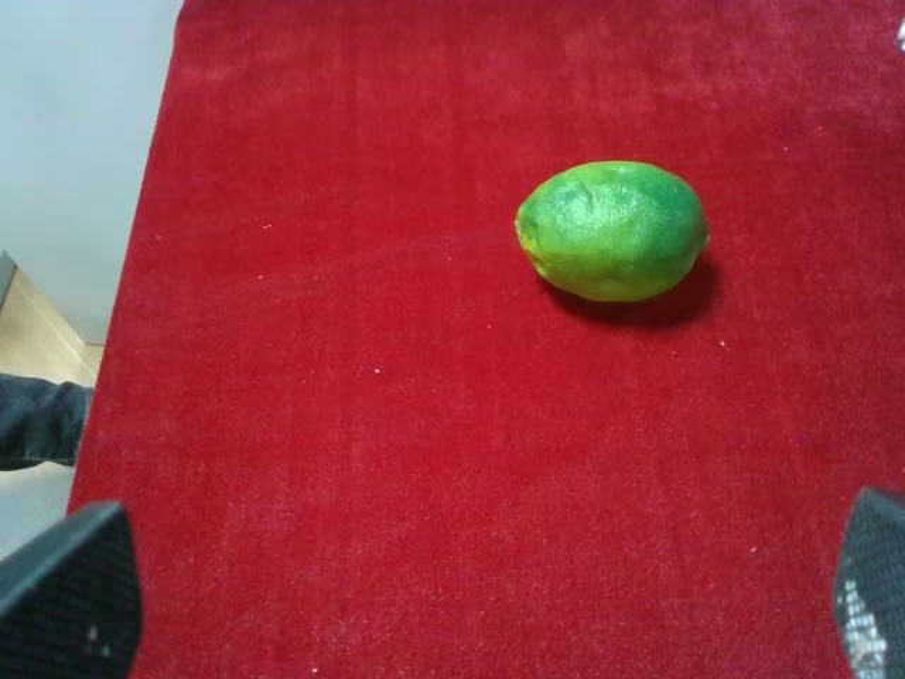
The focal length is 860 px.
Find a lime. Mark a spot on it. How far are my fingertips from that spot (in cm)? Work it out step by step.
Where the fingertips would meet: at (483, 552), depth ≈ 12.4 cm
Lime: at (611, 231), depth ≈ 35.7 cm
Forward = object depth - fingertip depth = 35.7 - 12.4 = 23.3 cm
Right of the fingertips ≈ 6.0 cm
Down from the fingertips ≈ -7.7 cm
Total distance = √(forward² + right² + down²) = √(23.3² + 6.0² + (-7.7)²) = 25.3 cm
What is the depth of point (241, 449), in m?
0.37
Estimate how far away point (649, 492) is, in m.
0.36
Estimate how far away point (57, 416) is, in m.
1.11
